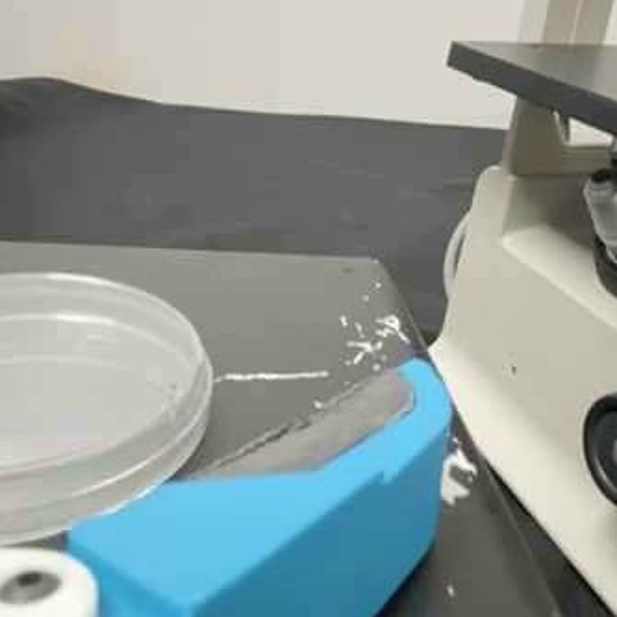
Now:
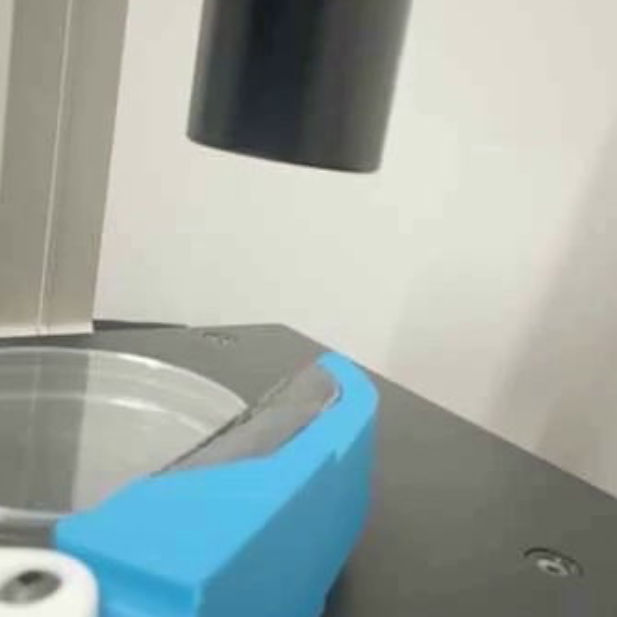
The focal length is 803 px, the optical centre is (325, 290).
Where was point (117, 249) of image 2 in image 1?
hidden
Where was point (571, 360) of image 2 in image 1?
out of view
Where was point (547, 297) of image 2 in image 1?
out of view
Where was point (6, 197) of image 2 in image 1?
out of view
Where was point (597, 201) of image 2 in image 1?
out of view
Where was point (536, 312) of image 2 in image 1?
out of view
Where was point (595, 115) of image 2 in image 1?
out of view
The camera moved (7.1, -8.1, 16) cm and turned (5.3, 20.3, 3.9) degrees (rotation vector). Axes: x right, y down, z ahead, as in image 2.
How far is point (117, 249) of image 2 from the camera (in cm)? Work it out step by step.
Match in image 1: hidden, so can't triangulate
Depth ≈ 66.0 cm
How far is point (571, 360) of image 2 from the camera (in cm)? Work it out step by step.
Match in image 1: out of view, so can't triangulate
Depth ≈ 37.2 cm
